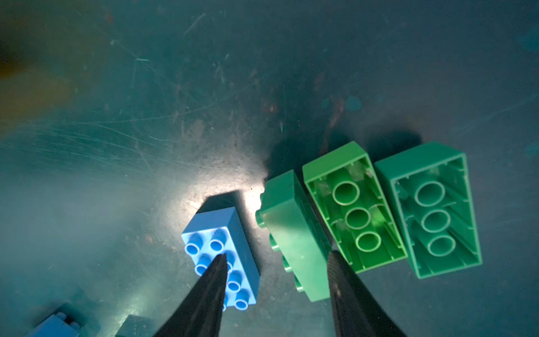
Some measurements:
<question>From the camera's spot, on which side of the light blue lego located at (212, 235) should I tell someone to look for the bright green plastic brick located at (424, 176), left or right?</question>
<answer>right</answer>
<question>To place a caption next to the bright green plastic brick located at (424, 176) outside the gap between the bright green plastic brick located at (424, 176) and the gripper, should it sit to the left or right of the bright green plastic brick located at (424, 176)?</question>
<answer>right</answer>
